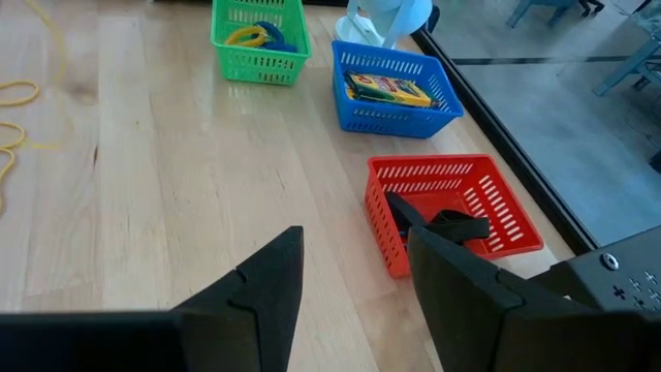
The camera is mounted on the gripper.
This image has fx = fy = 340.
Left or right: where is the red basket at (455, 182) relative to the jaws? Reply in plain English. To center on the red basket at (455, 182), the arm must translate right.
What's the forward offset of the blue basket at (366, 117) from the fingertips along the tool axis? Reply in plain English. Along the gripper's pointing direction, the blue basket at (366, 117) lies ahead of the fingertips by 29.9 centimetres.
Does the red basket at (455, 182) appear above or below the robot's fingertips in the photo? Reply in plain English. In the photo, the red basket at (455, 182) is above the robot's fingertips.
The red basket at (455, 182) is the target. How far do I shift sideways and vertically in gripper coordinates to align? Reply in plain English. To line the gripper up with the red basket at (455, 182) in its own frame, it should move 13.5 centimetres to the right and 7.9 centimetres down.
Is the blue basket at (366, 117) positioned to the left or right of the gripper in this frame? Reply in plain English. With the gripper as reference, the blue basket at (366, 117) sits to the right.
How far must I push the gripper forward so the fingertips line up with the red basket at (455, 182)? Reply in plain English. Only counting the approach direction, the red basket at (455, 182) is forward of the fingertip plane by 26.7 centimetres.
